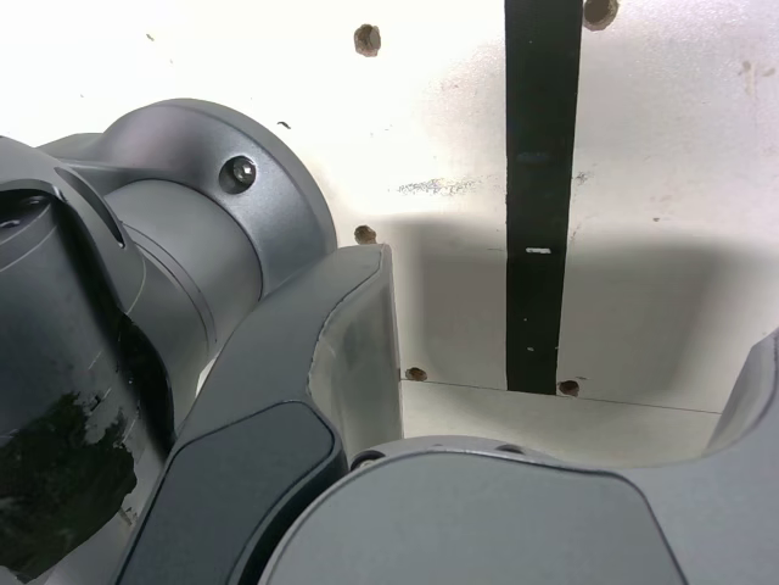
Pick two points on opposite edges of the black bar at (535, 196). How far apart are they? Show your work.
Real size ≈ 2.0 cm
Edge pixels: (506, 196), (570, 196)
Size in the image = 570 − 506 = 64 px
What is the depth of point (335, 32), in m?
0.14
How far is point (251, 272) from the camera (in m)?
0.17
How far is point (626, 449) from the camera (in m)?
0.20
